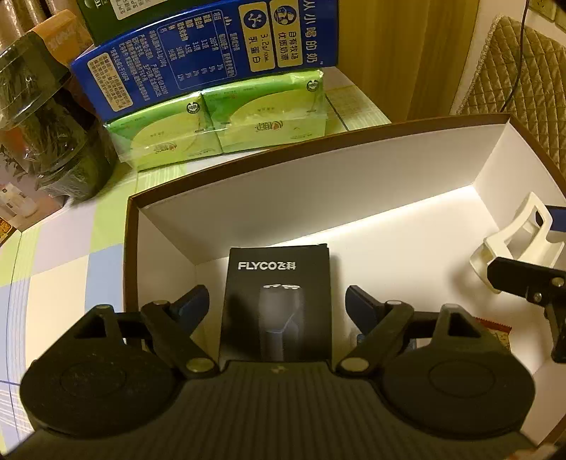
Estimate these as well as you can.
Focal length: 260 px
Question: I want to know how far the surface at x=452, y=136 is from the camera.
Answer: Approximately 177 mm.

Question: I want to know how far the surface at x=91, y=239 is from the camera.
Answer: Approximately 287 mm.

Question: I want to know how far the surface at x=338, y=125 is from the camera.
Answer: Approximately 336 mm.

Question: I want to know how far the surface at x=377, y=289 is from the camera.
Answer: Approximately 221 mm.

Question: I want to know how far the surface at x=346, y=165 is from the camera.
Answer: Approximately 181 mm.

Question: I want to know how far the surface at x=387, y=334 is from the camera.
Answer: Approximately 73 mm.

